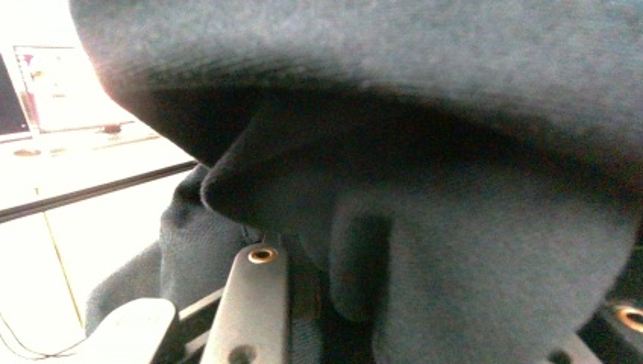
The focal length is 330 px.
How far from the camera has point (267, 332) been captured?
0.059m

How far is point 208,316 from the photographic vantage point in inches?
2.90

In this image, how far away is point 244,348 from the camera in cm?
5.6

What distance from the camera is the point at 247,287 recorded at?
0.071m

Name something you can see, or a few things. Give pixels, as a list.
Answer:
- dark cloth [423,188]
